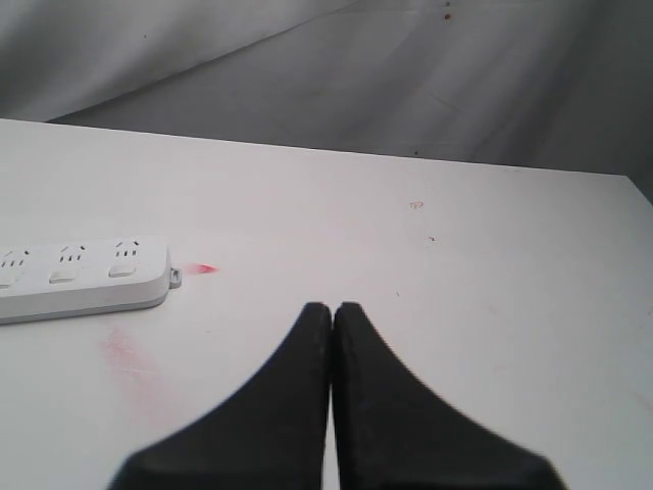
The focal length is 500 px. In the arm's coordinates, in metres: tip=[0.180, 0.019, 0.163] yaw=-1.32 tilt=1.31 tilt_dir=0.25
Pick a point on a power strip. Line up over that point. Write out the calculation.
Power strip: pixel (83, 277)
Going straight down, the gripper lands: below the picture
Gap right in the picture ≈ -0.179 m
Gap up in the picture ≈ 0.215 m
Picture right, in the arm's axes = (cos(yaw), sin(yaw)) = (cos(-1.32), sin(-1.32)) = (0.248, -0.969)
Picture up, in the arm's axes = (-sin(yaw), cos(yaw)) = (0.969, 0.248)
Move = gap right × picture right + gap up × picture up = -0.179 × (0.248, -0.969) + 0.215 × (0.969, 0.248) = (0.164, 0.227) m
New position = tip + move = (0.180, 0.019) + (0.164, 0.227) = (0.344, 0.246) m
Distance to move = √(0.164² + 0.227²) = 0.280 m
Lined up before the move (within 0.02 m)? 0.280 ≥ 0.02, so no
